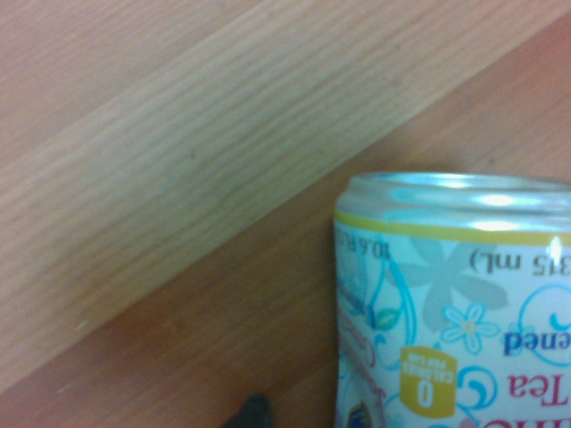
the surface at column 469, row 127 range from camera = 116 mm
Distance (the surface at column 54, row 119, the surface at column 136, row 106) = 15 mm
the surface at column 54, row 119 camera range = 103 mm
